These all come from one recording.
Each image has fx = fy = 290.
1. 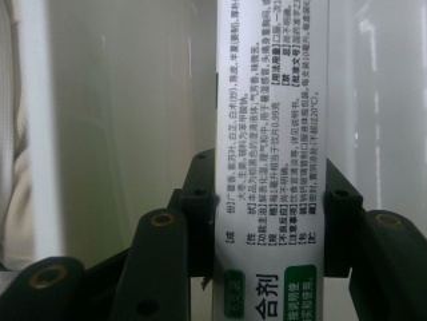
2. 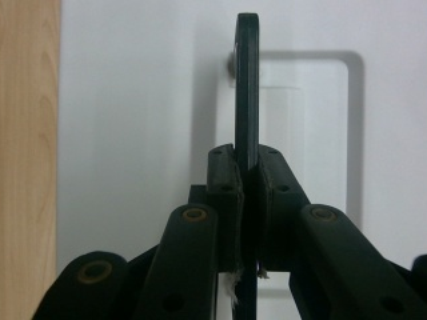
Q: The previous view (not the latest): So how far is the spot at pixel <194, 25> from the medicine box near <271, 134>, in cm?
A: about 15.0cm
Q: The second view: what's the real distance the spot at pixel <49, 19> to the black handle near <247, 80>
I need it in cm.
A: about 33.5cm
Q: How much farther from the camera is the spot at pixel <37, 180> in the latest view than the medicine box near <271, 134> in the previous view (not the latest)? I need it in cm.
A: 24.7cm
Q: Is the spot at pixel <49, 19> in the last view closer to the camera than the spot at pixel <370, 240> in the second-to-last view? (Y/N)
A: N
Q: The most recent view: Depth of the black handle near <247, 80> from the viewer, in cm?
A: about 9.4cm
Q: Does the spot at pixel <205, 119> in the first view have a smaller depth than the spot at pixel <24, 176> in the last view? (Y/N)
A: Y
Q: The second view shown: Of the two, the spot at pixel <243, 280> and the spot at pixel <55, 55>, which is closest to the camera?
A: the spot at pixel <243, 280>
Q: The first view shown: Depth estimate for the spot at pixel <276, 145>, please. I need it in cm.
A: about 7.7cm
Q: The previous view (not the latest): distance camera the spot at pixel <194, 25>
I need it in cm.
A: about 19.7cm
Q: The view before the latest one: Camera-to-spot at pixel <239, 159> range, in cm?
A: about 7.8cm
